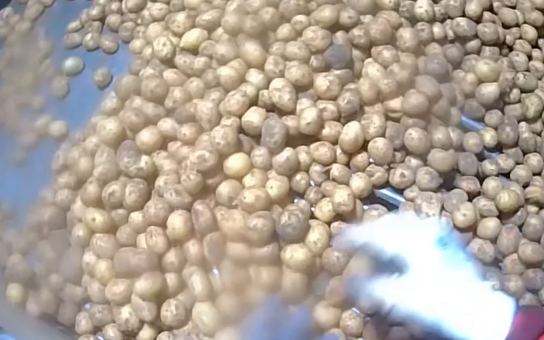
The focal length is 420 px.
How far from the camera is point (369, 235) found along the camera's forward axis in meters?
0.346

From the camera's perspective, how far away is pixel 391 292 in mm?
323

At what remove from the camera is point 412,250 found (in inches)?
12.49

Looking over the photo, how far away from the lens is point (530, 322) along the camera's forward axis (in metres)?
0.264

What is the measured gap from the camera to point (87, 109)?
0.621m

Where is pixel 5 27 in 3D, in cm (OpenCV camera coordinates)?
(-51.6, -32.9, 68.4)

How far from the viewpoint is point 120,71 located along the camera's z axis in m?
0.634

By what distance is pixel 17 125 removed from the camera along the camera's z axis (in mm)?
613

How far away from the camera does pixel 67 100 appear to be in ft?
2.047

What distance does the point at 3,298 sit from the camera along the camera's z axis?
506 mm
